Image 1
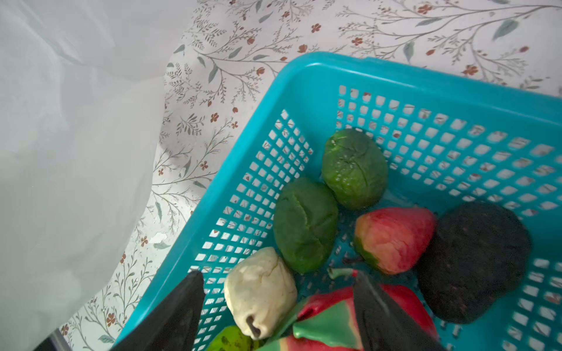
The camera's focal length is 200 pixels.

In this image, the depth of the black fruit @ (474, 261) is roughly 13.6 cm.
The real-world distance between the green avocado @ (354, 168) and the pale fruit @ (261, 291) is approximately 12.0 cm.
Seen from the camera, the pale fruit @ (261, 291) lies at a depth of 15.1 cm.
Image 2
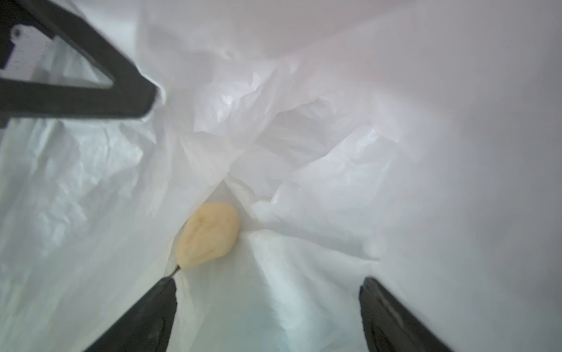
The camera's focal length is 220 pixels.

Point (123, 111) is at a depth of 8.5 cm.
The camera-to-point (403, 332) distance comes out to 7.0 cm.
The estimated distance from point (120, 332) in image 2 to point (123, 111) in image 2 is 7.3 cm.
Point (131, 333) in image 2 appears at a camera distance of 6.6 cm.
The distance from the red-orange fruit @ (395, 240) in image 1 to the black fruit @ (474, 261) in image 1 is 5.1 cm.
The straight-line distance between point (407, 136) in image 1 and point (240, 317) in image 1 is 18.7 cm.
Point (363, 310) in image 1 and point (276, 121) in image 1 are 13.9 cm apart.
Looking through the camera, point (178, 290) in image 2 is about 22.0 cm away.
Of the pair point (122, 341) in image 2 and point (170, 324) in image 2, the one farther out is point (170, 324) in image 2.
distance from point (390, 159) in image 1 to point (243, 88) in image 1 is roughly 24.6 cm
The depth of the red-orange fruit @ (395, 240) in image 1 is 14.6 cm.
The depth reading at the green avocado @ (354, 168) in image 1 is 16.8 cm.
